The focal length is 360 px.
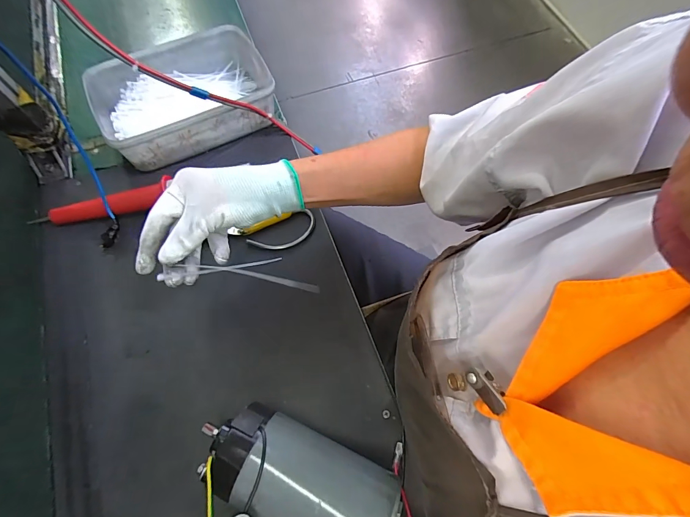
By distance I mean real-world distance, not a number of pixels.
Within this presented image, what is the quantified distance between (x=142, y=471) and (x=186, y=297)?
175 mm

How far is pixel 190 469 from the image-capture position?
350 mm

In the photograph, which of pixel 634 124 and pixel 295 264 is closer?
pixel 634 124

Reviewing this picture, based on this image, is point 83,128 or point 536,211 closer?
point 536,211

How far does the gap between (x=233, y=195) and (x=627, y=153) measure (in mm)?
289

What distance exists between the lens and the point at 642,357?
0.15 m

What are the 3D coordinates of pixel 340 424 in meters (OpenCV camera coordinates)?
(-0.005, 0.173, 0.377)

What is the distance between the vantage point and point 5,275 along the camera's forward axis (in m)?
0.42

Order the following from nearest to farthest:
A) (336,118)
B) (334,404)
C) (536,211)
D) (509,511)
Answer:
(509,511) < (536,211) < (334,404) < (336,118)

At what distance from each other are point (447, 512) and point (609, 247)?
16.8 centimetres

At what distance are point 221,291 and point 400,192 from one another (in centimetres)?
23.2

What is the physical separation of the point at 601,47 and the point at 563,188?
0.09m

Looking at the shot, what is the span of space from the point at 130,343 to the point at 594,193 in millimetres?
445

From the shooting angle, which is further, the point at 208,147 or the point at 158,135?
the point at 208,147

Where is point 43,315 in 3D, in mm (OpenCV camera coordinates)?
(-339, 64, 407)

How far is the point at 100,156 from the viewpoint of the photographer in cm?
50.4

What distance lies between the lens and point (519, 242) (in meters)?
0.21

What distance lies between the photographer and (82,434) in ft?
1.21

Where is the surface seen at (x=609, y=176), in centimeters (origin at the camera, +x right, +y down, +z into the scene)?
(13.2, -4.1, 18.1)

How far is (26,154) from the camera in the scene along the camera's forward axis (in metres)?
0.47

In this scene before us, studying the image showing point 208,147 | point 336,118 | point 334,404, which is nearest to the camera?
point 334,404

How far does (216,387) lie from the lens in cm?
38.6

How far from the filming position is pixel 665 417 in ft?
0.45
